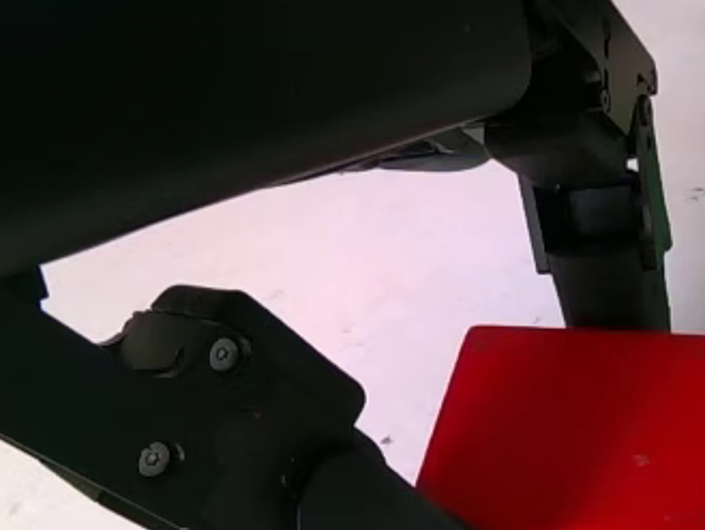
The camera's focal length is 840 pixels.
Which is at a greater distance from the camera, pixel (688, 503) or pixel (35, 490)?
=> pixel (35, 490)
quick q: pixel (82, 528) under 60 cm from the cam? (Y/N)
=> Y
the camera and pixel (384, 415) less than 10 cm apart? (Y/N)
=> N
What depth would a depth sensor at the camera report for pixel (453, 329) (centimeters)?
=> around 27.4 cm
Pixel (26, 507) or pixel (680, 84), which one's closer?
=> pixel (26, 507)
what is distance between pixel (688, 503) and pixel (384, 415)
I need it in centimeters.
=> around 14.1 cm
